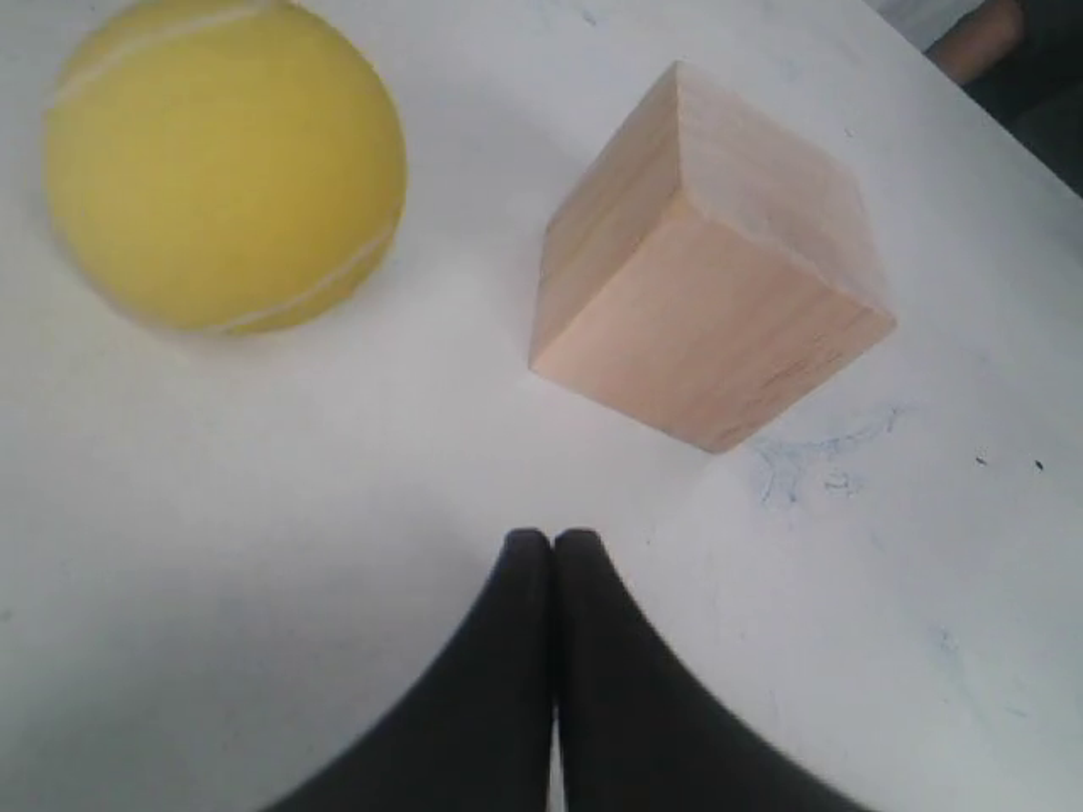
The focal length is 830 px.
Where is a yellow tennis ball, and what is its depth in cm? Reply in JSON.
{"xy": [227, 153], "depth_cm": 13.3}
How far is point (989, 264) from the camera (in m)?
0.422
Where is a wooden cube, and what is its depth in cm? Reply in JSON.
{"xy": [713, 279], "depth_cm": 17.5}
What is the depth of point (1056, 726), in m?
0.226
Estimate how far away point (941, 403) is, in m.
0.306
